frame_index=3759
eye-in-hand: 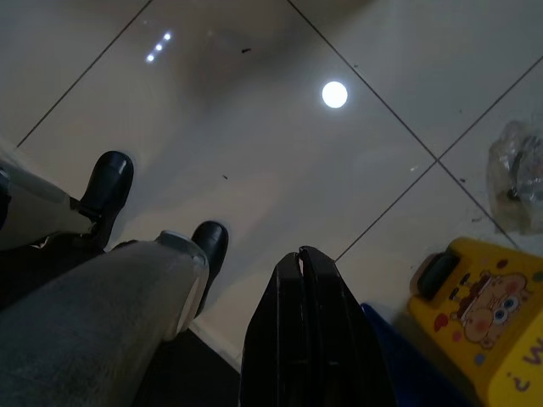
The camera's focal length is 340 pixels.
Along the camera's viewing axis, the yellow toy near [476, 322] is 503 mm out.
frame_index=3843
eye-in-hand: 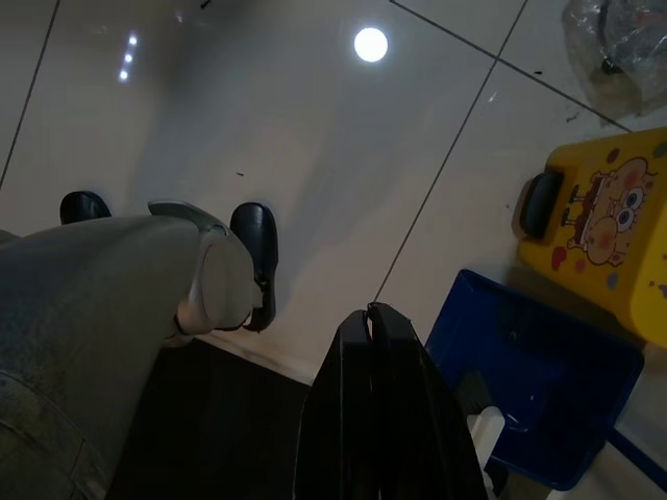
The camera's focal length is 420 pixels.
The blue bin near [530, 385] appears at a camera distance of 680 mm.
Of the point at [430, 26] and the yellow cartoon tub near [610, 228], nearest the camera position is the yellow cartoon tub near [610, 228].
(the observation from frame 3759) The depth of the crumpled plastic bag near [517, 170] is 632 mm.
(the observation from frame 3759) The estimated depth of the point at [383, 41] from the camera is 624 mm.
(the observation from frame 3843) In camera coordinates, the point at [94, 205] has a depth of 617 mm.
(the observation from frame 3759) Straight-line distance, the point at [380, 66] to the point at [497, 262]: 388 mm.
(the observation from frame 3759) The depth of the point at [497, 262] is 535 mm.
